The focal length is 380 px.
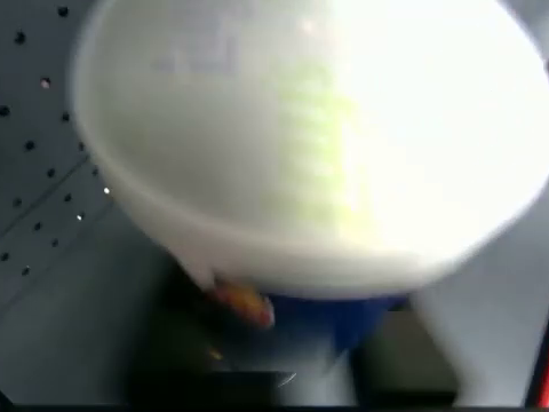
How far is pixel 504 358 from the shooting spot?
0.234m

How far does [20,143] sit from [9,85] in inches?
1.30

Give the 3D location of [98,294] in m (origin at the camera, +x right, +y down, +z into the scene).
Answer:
(-0.119, 0.060, 0.244)

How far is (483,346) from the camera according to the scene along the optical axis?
9.36 inches

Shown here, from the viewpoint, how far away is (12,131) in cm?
19.0

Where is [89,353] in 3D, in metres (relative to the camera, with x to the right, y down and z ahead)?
(-0.116, 0.092, 0.225)

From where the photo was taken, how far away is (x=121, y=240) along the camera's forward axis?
0.266 metres

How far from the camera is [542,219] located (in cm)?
28.9

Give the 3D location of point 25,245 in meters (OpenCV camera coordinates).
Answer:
(-0.161, 0.026, 0.229)

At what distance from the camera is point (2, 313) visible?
0.235m

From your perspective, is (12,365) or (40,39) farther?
(12,365)

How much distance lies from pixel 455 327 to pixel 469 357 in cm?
1.8

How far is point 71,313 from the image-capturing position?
23.7 cm

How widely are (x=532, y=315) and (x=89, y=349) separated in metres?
0.279

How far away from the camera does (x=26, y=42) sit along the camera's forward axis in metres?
0.177

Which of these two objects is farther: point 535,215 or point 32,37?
point 535,215

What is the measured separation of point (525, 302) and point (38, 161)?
0.315 meters

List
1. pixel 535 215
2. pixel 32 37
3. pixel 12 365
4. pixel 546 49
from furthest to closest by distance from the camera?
1. pixel 546 49
2. pixel 535 215
3. pixel 12 365
4. pixel 32 37

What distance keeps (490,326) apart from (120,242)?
251 millimetres

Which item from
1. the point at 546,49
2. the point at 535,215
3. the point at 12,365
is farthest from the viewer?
the point at 546,49

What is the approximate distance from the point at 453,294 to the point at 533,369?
0.183 feet

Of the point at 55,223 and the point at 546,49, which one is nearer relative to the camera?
the point at 55,223

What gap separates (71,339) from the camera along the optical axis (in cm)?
22.9
